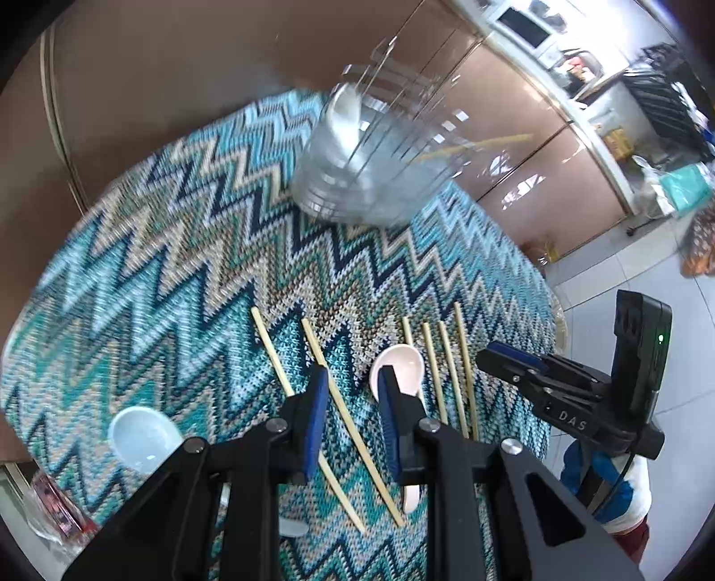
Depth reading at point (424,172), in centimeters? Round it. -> 22 cm
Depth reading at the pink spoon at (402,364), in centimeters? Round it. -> 22 cm
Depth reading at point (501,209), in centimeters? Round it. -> 103 cm
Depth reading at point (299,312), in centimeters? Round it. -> 22 cm
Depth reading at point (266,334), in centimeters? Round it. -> 20 cm
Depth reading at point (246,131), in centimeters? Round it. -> 27 cm
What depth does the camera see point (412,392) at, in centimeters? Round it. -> 22 cm
